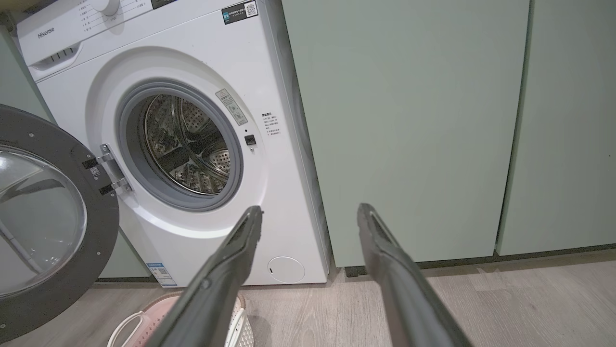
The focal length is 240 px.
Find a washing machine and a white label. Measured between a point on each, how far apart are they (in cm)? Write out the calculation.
Washing machine: pixel (163, 73), depth ≈ 49.9 cm
White label: pixel (223, 94), depth ≈ 50.4 cm
Offset across the image ≈ 13.7 cm
Depth offset = 50.4 − 49.9 = 0.5 cm
Straight-line distance = √(offset across the image² + depth offset²) = √(13.7² + 0.5²) = 13.7 cm
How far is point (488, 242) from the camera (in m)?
0.592
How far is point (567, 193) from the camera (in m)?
0.515
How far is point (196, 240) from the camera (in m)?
0.689
